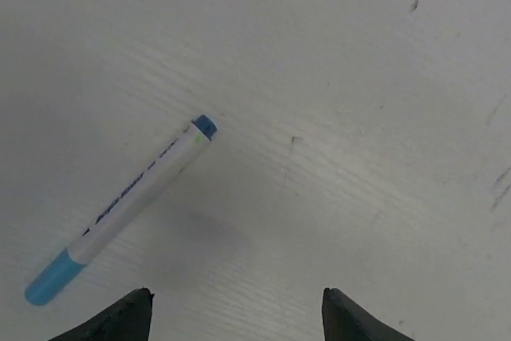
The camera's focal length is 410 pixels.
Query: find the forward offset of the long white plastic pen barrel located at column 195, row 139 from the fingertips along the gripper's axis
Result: ~82 mm
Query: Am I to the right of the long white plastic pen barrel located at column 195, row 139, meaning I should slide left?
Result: yep
